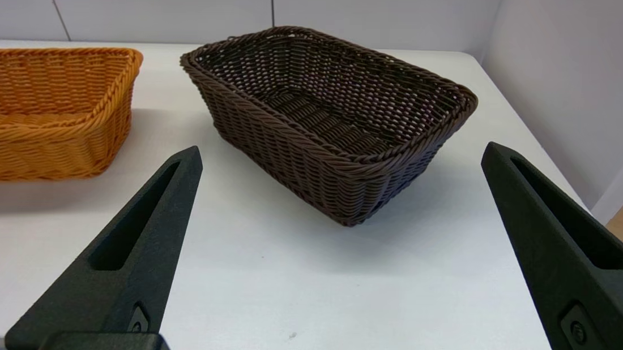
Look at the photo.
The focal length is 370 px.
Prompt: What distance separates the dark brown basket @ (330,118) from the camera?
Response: 47.7 centimeters.

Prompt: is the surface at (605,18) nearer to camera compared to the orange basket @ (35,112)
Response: Yes.

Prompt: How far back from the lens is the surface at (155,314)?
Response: 8.5 centimeters.

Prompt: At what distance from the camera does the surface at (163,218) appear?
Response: 9.2 centimeters.

